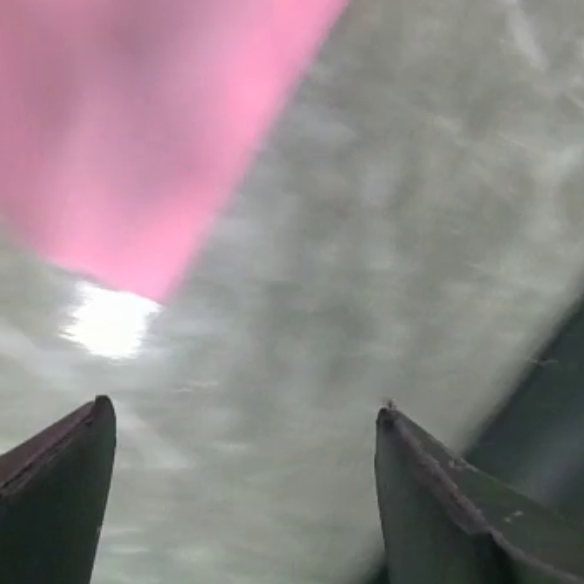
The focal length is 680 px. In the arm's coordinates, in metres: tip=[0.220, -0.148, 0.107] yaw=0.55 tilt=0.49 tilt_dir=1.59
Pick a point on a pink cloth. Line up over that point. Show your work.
Pink cloth: pixel (78, 77)
Where the gripper would land: (182, 265)
Gap right in the image ≈ -0.028 m
Gap up in the image ≈ 0.063 m
Image right, in the arm's axes = (cos(yaw), sin(yaw)) = (cos(0.55), sin(0.55)) = (0.853, 0.523)
Image up, in the arm's axes = (-sin(yaw), cos(yaw)) = (-0.523, 0.853)
Move = gap right × image right + gap up × image up = -0.028 × (0.853, 0.523) + 0.063 × (-0.523, 0.853) = (-0.057, 0.039) m
Target = tip + move = (0.220, -0.148) + (-0.057, 0.039) = (0.163, -0.109) m
Length of the move = √((-0.057)² + 0.039²) = 0.069 m
Lined up to begin with (within 0.02 m)? 0.069 ≥ 0.02, so no
